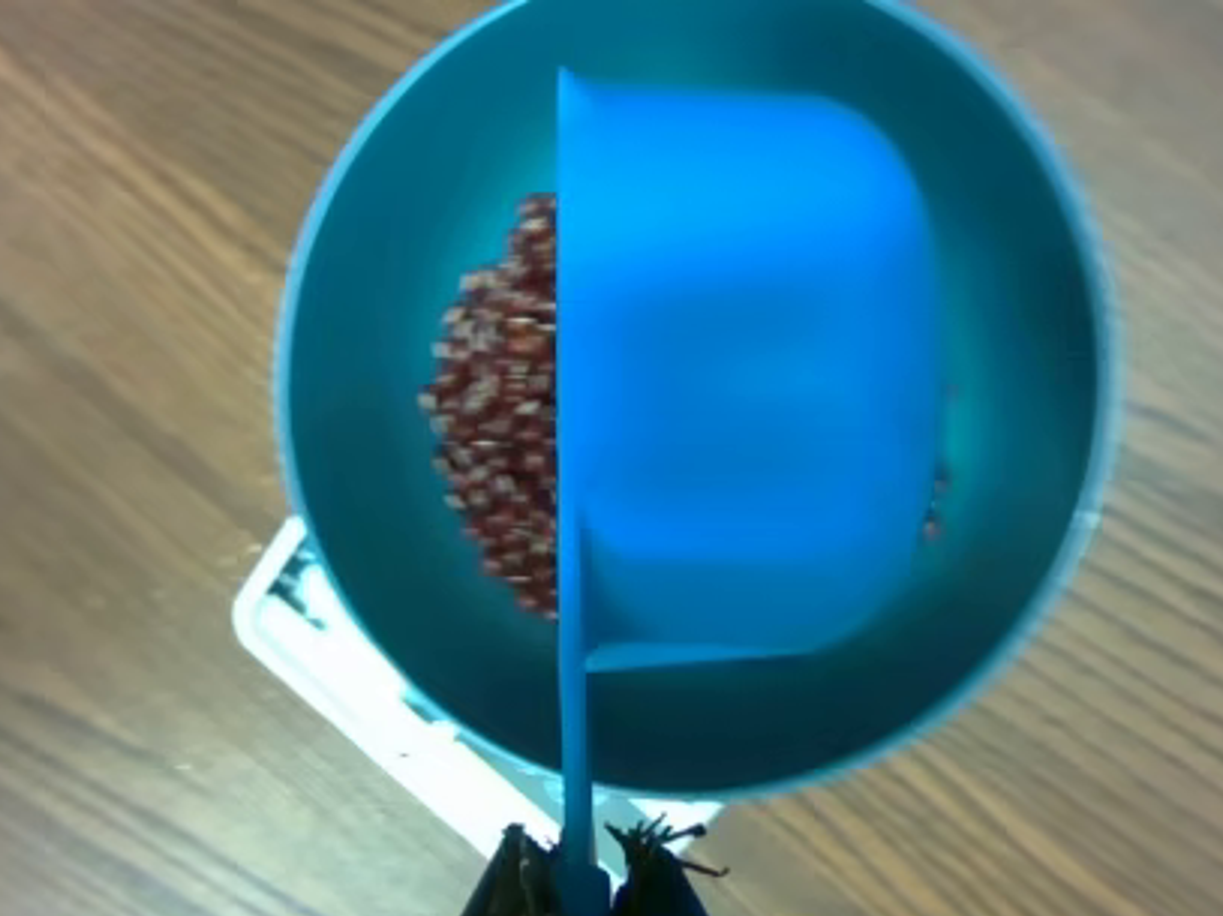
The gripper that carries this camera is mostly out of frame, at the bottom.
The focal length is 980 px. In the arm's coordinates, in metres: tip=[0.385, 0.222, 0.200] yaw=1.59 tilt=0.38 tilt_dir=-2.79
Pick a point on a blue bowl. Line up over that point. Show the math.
Blue bowl: pixel (713, 731)
Where the gripper would land: (703, 600)
Gap right in the image ~ 0.007 m
Gap up in the image ~ -0.019 m
Image right, in the arm's axes = (cos(yaw), sin(yaw)) = (cos(1.59), sin(1.59)) = (-0.019, 1.000)
Image up, in the arm's axes = (-sin(yaw), cos(yaw)) = (-1.000, -0.019)
Move = gap right * image right + gap up * image up = 0.007 * (-0.019, 1.000) + (-0.019) * (-1.000, -0.019) = (0.019, 0.007) m
New position = tip + move = (0.385, 0.222) + (0.019, 0.007) = (0.404, 0.229) m
Length of the move = sqrt(0.019**2 + 0.007**2) = 0.02025 m
Lined up before moving (within 0.02 m)? 0.02025 >= 0.02, so no
